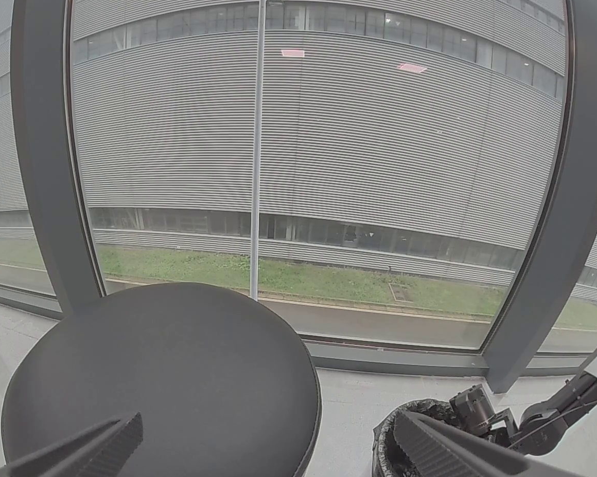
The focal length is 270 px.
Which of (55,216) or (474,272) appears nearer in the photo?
(55,216)

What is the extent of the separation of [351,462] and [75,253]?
97.6 centimetres

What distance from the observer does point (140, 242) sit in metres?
0.744

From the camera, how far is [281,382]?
0.201 metres

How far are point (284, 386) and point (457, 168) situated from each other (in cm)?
69.0

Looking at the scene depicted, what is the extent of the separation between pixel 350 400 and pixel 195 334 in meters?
0.608

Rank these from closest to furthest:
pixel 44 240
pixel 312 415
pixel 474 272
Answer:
pixel 312 415
pixel 44 240
pixel 474 272

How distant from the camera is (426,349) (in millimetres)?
825

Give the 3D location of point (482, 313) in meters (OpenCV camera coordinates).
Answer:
(0.622, 0.228, 0.784)

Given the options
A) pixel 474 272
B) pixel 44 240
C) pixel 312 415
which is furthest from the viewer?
pixel 474 272

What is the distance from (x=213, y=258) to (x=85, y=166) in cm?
49.8

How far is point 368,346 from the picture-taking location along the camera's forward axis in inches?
32.25

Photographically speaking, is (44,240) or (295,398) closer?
(295,398)

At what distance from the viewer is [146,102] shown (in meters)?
0.608

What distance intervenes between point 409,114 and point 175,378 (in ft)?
2.304

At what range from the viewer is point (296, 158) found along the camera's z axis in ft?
2.167

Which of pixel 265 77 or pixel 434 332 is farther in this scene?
pixel 434 332

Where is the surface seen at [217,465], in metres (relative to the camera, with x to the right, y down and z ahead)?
(-0.049, 0.146, 0.129)

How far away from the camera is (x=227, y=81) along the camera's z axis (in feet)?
1.965

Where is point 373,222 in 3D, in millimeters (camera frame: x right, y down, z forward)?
(198, -45, 708)

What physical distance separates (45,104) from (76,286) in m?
0.555

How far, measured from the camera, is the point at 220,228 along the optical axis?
2.377 feet

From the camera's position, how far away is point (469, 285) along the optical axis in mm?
754
